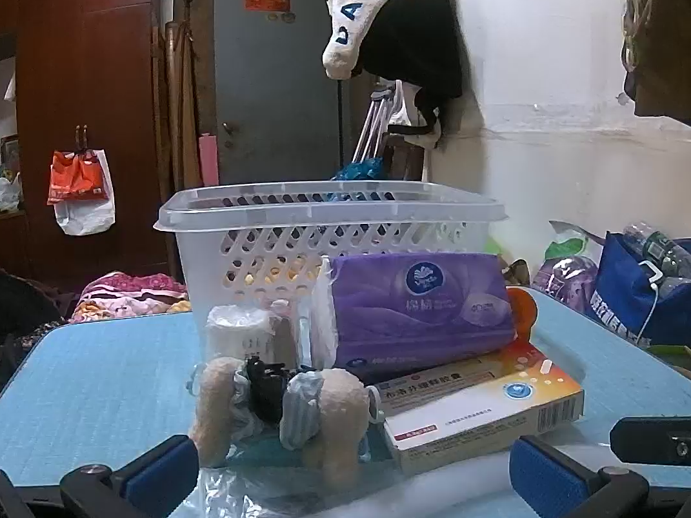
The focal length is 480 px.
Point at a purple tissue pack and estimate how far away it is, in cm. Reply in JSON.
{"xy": [383, 313], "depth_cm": 29.2}
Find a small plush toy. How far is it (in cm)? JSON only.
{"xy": [322, 412], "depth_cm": 24.1}
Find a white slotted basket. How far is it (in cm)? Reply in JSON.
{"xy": [250, 243], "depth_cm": 34.0}
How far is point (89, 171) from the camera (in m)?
2.051
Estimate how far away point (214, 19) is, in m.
2.257
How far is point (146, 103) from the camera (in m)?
2.080
